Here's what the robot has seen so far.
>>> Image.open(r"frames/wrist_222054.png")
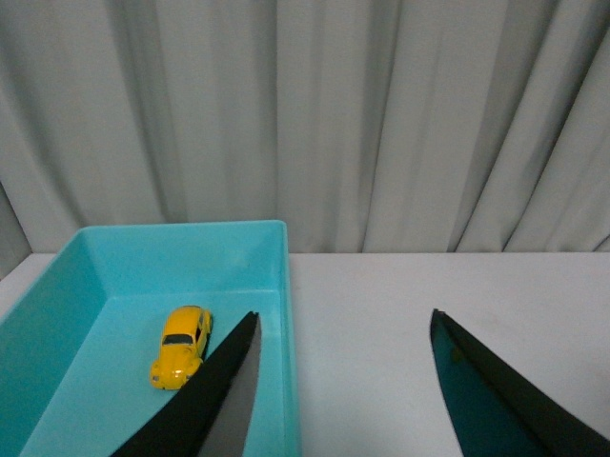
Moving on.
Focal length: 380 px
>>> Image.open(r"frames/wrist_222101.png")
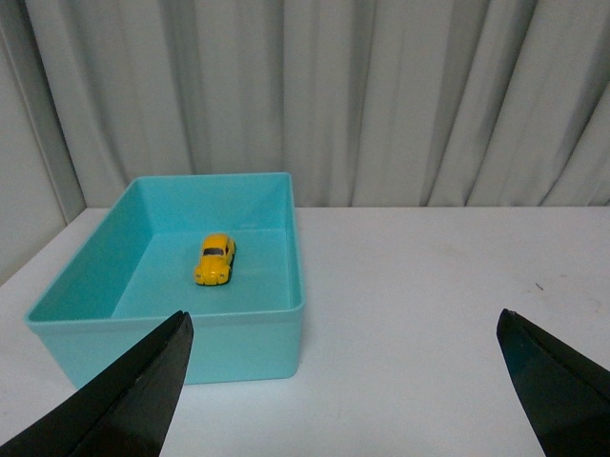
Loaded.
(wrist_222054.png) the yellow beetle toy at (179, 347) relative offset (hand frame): 130 millimeters left, 211 millimeters down, 187 millimeters forward.
